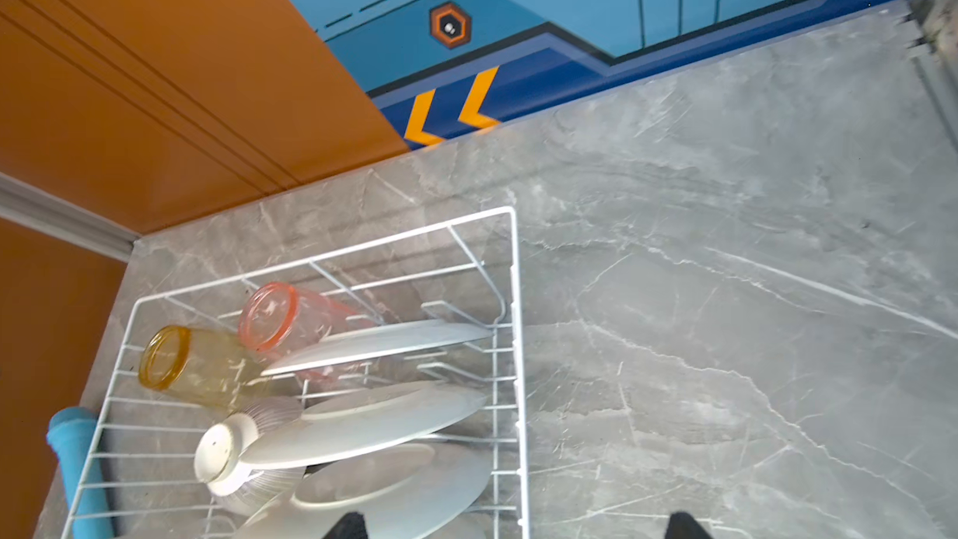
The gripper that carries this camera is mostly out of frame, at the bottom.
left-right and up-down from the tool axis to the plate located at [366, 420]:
0.098 m to the left, then 0.087 m down
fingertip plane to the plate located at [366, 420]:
0.136 m
